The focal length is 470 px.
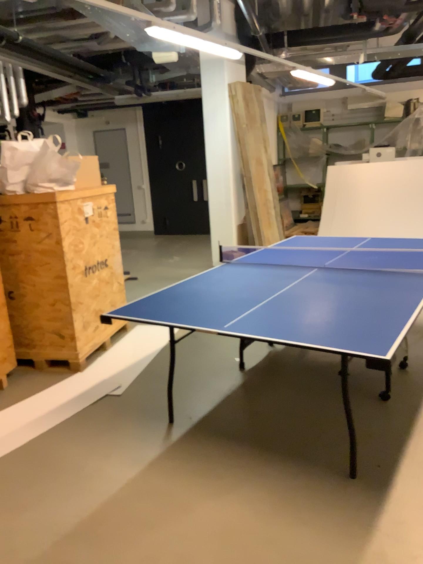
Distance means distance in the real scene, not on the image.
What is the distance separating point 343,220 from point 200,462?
3314 mm

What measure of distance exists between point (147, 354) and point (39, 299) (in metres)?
0.95

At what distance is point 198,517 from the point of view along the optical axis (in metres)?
2.07

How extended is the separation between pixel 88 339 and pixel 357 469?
7.74 feet

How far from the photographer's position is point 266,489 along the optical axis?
7.28 ft

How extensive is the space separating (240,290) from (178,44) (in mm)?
2824

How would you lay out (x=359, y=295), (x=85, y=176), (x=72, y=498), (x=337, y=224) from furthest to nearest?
(x=337, y=224) > (x=85, y=176) > (x=359, y=295) > (x=72, y=498)

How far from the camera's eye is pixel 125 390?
3.32 metres

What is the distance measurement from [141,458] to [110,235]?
2.20 metres

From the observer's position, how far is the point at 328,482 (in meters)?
2.24

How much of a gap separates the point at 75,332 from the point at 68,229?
2.62ft

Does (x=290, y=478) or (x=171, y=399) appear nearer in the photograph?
(x=290, y=478)

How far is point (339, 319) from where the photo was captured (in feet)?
7.29

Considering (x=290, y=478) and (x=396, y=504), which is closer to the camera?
(x=396, y=504)

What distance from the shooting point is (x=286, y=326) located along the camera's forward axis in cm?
219

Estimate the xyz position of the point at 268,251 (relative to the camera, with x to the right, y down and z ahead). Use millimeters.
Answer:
(457, -193, 3709)

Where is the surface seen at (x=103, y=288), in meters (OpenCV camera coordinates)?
(-0.92, 0.11, 4.09)

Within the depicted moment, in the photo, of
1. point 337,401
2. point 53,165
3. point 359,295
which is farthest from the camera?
point 53,165

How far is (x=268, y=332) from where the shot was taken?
2105 mm

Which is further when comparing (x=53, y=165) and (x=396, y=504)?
(x=53, y=165)

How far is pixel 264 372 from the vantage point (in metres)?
3.45

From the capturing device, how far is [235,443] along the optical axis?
2594 millimetres

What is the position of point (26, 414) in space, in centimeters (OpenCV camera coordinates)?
(-118, 89, 303)
